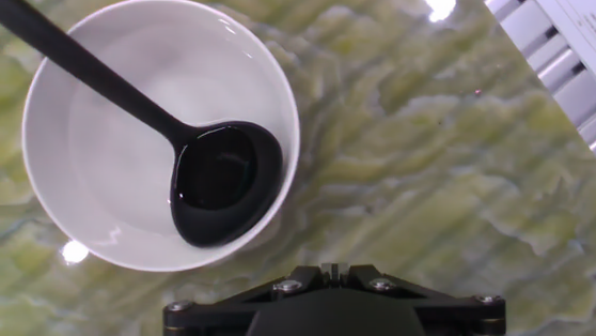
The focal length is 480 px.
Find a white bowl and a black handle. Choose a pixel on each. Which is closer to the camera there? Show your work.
White bowl: pixel (172, 43), depth ~ 36.6 cm
Black handle: pixel (22, 18), depth ~ 28.9 cm
Depths: 28.9 < 36.6
Closer: black handle
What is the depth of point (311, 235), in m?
0.421
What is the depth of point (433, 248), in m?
0.429
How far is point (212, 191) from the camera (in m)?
0.363
